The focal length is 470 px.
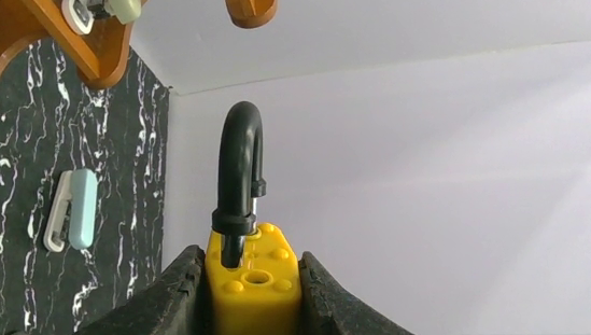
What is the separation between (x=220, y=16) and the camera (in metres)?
0.778

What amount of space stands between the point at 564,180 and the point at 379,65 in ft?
1.229

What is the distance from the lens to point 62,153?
57.3 cm

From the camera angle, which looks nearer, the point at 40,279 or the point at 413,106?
the point at 40,279

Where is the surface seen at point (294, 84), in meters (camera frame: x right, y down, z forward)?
(-0.004, -0.163, 0.947)

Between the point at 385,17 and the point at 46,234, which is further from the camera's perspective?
the point at 385,17

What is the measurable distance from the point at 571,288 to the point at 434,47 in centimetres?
45.8

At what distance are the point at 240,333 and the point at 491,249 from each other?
0.732 m

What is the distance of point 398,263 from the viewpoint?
787 mm

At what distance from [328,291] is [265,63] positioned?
0.835m

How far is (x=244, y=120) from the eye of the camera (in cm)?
11.4

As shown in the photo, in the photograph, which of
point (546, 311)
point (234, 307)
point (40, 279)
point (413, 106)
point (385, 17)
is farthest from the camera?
point (413, 106)

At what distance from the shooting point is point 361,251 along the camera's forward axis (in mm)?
806

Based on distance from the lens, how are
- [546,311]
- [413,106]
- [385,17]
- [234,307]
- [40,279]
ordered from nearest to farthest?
[234,307], [40,279], [546,311], [385,17], [413,106]

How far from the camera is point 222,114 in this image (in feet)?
3.138

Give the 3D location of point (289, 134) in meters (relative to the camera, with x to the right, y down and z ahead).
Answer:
(-0.014, -0.063, 0.910)

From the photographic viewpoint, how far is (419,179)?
2.716 feet

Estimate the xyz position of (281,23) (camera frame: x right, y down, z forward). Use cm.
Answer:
(-2.5, -24.2, 80.5)

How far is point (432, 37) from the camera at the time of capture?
848 mm

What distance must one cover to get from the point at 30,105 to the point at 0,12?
0.113 meters

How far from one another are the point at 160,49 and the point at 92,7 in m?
0.507

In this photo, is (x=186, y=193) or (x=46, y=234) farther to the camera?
(x=186, y=193)

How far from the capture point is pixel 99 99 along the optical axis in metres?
0.677
